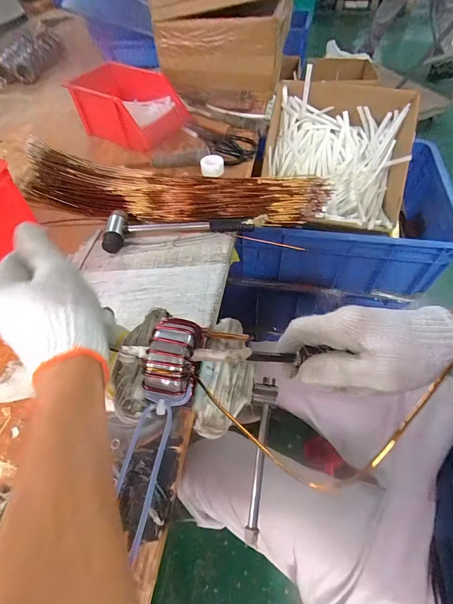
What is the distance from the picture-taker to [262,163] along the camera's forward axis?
750mm

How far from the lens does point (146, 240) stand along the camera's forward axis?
549 mm

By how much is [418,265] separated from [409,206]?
0.874 feet

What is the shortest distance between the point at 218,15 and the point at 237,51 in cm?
7.8

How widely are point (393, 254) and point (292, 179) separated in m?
0.288

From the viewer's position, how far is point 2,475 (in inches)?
13.50

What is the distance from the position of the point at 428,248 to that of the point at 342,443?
0.446 m

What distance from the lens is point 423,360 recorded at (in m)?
0.233

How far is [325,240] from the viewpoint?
26.58 inches

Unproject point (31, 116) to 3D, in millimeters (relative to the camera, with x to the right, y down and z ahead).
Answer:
(-535, -508, 853)

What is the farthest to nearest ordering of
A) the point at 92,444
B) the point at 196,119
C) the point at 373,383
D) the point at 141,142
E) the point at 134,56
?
the point at 134,56, the point at 196,119, the point at 141,142, the point at 373,383, the point at 92,444

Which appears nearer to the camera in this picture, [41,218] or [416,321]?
[416,321]

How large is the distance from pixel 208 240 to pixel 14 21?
5.493ft

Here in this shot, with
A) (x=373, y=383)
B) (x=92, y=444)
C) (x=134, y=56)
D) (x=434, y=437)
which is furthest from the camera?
(x=134, y=56)

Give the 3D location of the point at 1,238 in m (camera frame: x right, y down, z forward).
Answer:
(-0.339, -0.095, 0.469)

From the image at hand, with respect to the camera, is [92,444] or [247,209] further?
[247,209]

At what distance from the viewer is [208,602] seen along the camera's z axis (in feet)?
2.799

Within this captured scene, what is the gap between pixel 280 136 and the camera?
0.792 meters

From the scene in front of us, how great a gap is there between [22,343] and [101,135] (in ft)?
2.342

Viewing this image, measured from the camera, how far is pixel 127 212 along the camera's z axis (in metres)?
0.588

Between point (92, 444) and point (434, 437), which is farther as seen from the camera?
point (434, 437)

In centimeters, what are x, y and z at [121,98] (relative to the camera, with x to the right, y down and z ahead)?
(-27.0, -52.5, 79.9)

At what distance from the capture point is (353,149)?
80.7 cm
